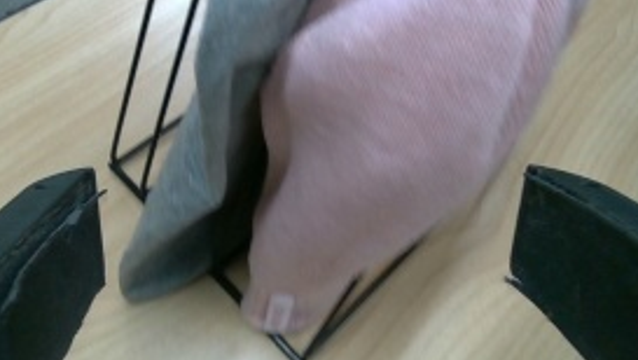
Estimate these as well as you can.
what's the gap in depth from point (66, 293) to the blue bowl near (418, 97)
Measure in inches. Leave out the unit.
not in the image
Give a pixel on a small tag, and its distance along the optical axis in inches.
(279, 307), 8.7in
